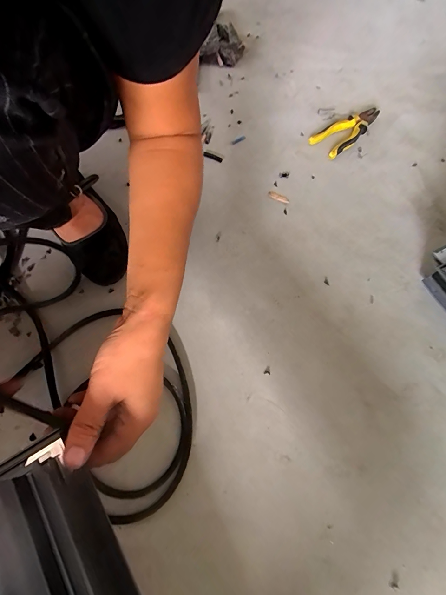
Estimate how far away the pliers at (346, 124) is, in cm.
65.7
